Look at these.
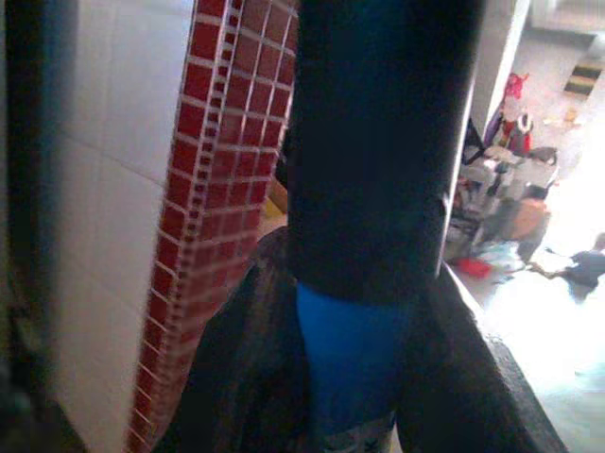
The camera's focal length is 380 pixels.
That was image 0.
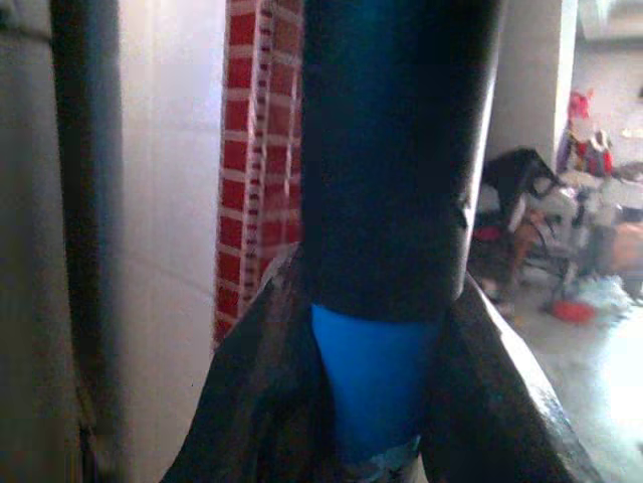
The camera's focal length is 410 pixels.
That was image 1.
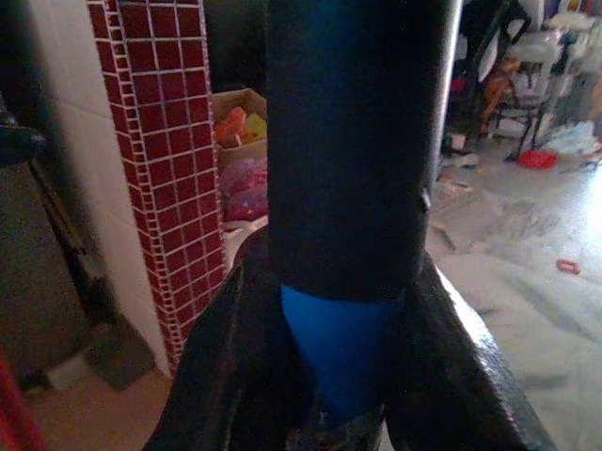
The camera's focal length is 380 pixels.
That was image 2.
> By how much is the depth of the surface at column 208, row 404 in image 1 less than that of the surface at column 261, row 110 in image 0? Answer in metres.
0.524 m
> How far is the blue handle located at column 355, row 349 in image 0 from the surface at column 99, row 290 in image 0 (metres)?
About 0.775 m
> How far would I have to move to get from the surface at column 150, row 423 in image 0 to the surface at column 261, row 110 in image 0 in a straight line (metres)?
About 0.564 m
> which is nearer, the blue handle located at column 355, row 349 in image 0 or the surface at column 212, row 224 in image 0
The blue handle located at column 355, row 349 in image 0
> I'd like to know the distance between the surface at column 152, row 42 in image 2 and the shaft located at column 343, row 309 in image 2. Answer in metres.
About 0.699 m
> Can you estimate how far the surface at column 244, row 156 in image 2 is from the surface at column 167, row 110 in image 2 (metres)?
About 0.417 m
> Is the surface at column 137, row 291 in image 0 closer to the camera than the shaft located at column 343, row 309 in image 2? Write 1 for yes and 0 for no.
0
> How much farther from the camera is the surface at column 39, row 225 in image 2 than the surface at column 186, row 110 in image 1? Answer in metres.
0.301 m
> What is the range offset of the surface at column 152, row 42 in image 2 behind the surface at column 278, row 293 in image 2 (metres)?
About 0.569 m
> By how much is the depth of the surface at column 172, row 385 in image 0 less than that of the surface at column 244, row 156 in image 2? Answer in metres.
0.442 m
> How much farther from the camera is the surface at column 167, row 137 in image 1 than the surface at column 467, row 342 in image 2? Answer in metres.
0.587 m
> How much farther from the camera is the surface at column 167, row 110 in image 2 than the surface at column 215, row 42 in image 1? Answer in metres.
0.153 m
